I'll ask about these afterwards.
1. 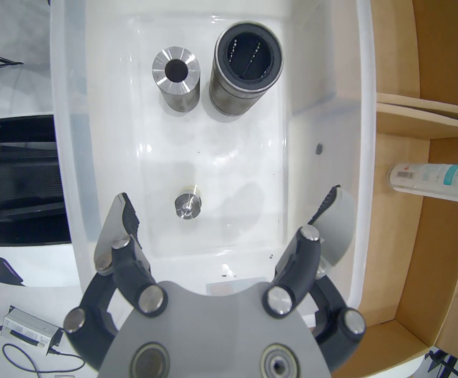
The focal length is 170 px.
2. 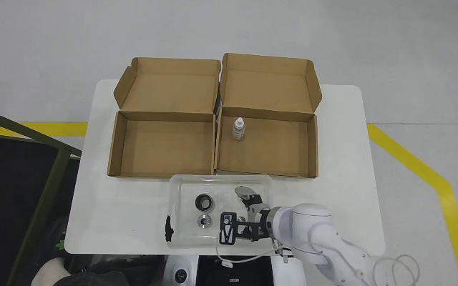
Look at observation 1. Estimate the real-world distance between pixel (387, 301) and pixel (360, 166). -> 31 cm
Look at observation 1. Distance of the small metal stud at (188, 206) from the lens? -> 15 cm
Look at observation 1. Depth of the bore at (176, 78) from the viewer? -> 14 cm
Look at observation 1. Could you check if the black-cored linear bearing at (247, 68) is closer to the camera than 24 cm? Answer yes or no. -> Yes
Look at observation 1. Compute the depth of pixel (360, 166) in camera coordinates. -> 11 cm
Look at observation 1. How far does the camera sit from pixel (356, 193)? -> 12 cm
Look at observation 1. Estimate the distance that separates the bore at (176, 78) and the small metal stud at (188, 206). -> 11 cm
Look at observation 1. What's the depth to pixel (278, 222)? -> 21 cm
